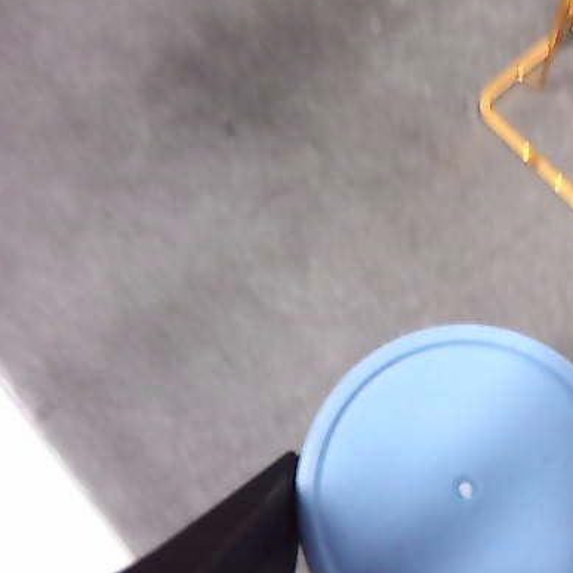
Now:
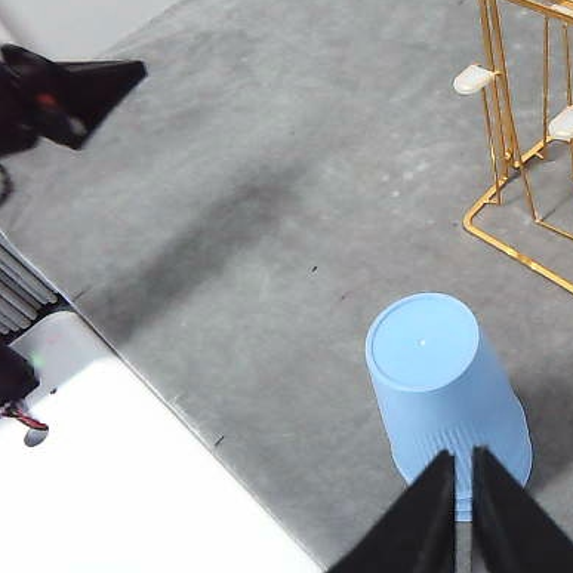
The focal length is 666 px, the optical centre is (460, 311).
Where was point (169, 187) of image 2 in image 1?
out of view
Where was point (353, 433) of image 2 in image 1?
[271, 434]
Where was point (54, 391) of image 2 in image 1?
out of view
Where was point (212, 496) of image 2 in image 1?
[27, 506]
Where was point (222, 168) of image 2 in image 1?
out of view
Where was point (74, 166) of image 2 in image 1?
out of view
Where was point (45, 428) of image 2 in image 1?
out of view
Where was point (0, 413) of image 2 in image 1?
out of view
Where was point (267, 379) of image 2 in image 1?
[134, 315]
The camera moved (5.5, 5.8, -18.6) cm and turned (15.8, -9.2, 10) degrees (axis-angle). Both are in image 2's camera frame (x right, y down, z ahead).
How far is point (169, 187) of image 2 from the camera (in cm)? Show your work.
In image 1: out of view, so can't triangulate
Estimated depth ≈ 64.2 cm
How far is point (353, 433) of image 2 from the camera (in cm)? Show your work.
In image 1: (271, 434)
Lens distortion: small
With the camera's turn undone = (271, 434) rotated by (-15.8, 9.2, -10) degrees = (412, 657)
Parallax in y = 657 - 433 = 224 px
Pixels from centre = 657 - 311 = 346 px
Depth = (focal length * move down - pixels from centre * move ahead) / parallax = (666 * 5.8 - 346 * (-18.6)) / 224 = (3862.8 - (-6435.6)) / 224 = 10298.4 / 224 = 46.0 cm
